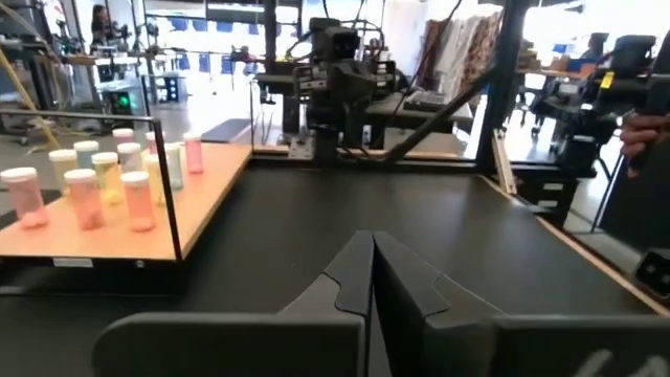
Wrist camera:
Of the two, the medicine bottles at (x=136, y=199) and the surface at (x=558, y=201), the one nearest the camera is the medicine bottles at (x=136, y=199).
Of the two, the surface at (x=110, y=259) and the surface at (x=360, y=150), the one nearest the camera is the surface at (x=110, y=259).
Of the two, the surface at (x=470, y=183) and the surface at (x=426, y=111), the one nearest the camera is the surface at (x=470, y=183).
